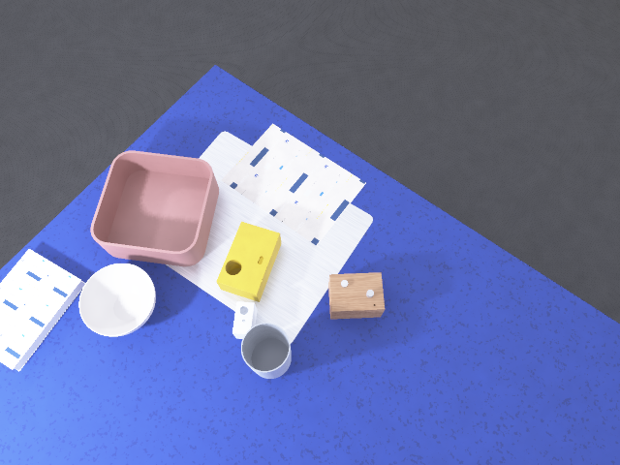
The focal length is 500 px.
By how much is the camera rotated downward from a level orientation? 68°
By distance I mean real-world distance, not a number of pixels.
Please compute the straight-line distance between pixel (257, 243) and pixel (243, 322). 7 in
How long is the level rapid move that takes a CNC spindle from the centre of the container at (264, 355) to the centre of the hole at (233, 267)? 8 in
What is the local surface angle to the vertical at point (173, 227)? 90°
